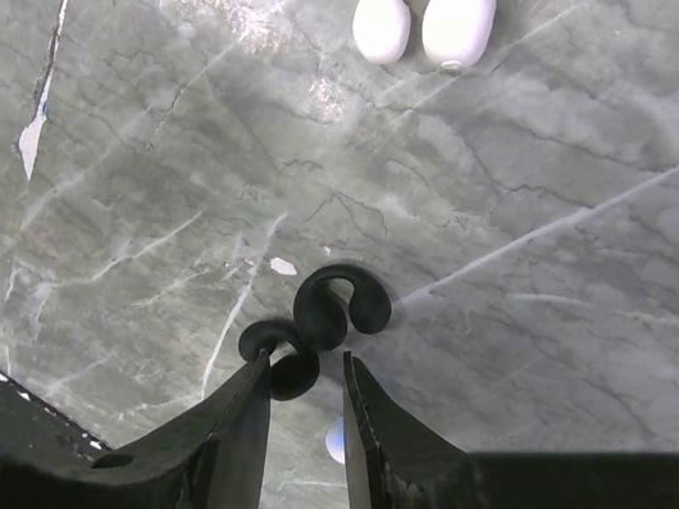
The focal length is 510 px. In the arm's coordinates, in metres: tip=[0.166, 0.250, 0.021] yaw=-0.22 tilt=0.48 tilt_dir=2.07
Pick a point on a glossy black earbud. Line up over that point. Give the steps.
Glossy black earbud: pixel (320, 321)
Going straight down, the gripper lands at: (312, 356)
Gap right in the picture ≈ 0.004 m
Gap up in the picture ≈ 0.015 m
Picture right, in the arm's axes = (cos(yaw), sin(yaw)) = (cos(-0.22), sin(-0.22)) = (0.976, -0.218)
Picture up, in the arm's axes = (-sin(yaw), cos(yaw)) = (0.218, 0.976)
Move = gap right * picture right + gap up * picture up = 0.004 * (0.976, -0.218) + 0.015 * (0.218, 0.976) = (0.007, 0.014) m
New position = tip + move = (0.166, 0.250) + (0.007, 0.014) = (0.173, 0.264) m
Distance to move = sqrt(0.007^2 + 0.014^2) = 0.016 m
Lined up already (within 0.02 m)? 0.016 < 0.02, so yes
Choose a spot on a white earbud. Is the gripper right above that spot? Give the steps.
White earbud: pixel (386, 45)
Going straight down, the gripper lands at: (312, 356)
Gap right in the picture ≈ 0.020 m
Gap up in the picture ≈ 0.085 m
Picture right, in the arm's axes = (cos(yaw), sin(yaw)) = (cos(-0.22), sin(-0.22)) = (0.976, -0.218)
Picture up, in the arm's axes = (-sin(yaw), cos(yaw)) = (0.218, 0.976)
Move = gap right * picture right + gap up * picture up = 0.020 * (0.976, -0.218) + 0.085 * (0.218, 0.976) = (0.038, 0.079) m
New position = tip + move = (0.166, 0.250) + (0.038, 0.079) = (0.204, 0.329) m
Distance to move = sqrt(0.038^2 + 0.079^2) = 0.088 m
Lined up (within 0.02 m)? 0.088 >= 0.02, so no
